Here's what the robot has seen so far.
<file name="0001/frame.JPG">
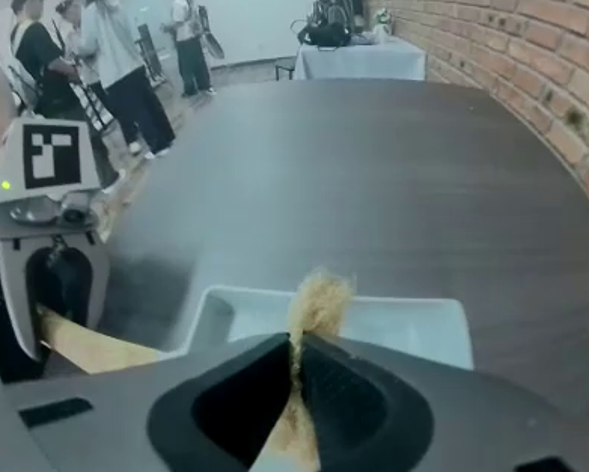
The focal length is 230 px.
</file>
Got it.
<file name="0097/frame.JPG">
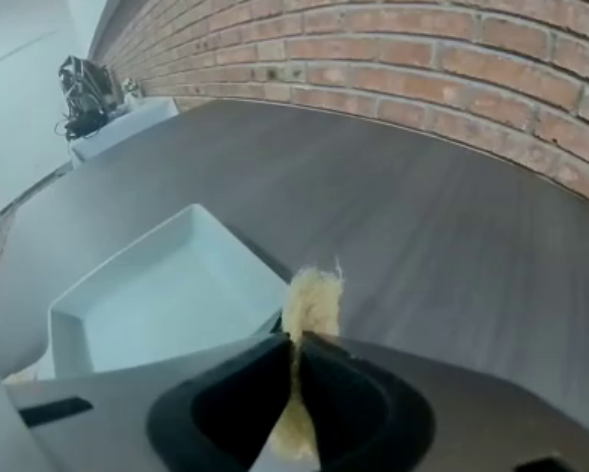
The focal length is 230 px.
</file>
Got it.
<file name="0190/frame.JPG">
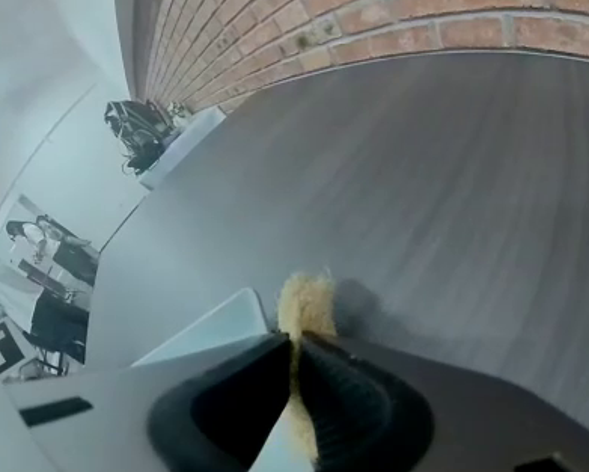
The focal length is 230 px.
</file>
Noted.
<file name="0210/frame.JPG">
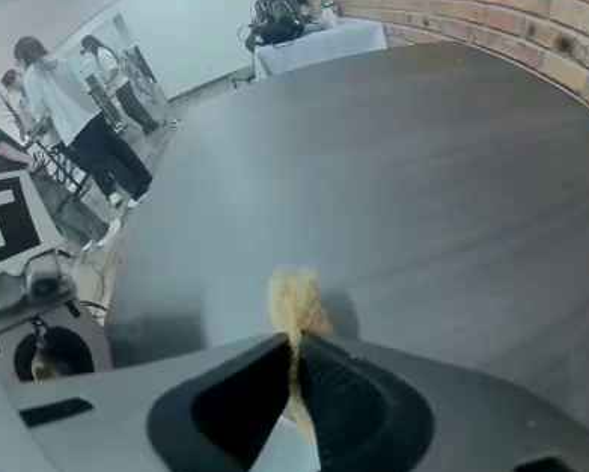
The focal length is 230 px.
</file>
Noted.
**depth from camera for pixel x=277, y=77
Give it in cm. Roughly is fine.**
Approx. 49 centimetres.

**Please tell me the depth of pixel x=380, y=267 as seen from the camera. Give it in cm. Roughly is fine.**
Approx. 16 centimetres.

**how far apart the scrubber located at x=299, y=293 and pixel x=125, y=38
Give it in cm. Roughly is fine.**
Approx. 505 centimetres.

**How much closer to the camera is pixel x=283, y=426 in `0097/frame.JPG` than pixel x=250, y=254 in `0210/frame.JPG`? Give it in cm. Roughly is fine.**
9 centimetres.

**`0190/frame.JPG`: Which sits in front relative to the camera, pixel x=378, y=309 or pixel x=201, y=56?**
Pixel x=378, y=309.

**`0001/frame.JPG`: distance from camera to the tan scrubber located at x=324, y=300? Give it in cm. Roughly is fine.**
Approx. 13 centimetres.

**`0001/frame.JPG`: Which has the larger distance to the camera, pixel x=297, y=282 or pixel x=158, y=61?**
Pixel x=158, y=61.

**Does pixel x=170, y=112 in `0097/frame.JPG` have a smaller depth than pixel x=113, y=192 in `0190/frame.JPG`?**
Yep.

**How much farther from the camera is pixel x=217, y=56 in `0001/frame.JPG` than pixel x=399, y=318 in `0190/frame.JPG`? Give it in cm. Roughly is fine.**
309 centimetres.

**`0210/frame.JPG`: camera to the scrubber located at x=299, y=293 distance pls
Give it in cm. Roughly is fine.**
Approx. 12 centimetres.

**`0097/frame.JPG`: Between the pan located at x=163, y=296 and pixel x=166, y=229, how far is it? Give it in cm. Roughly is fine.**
Approx. 7 centimetres.

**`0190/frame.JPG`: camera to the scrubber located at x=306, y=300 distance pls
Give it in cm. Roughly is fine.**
Approx. 12 centimetres.

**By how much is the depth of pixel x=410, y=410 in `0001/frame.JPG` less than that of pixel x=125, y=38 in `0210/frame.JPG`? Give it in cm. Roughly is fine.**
248 centimetres.

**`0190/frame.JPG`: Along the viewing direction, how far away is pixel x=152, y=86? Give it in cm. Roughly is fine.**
Approx. 174 centimetres.

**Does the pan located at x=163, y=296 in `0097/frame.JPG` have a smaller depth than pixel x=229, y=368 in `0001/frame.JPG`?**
Nope.

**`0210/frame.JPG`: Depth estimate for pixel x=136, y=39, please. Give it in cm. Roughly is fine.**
Approx. 259 centimetres.

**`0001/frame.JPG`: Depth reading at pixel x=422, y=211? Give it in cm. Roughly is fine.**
Approx. 25 centimetres.

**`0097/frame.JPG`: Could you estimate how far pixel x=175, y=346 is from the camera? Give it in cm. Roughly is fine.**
Approx. 17 centimetres.

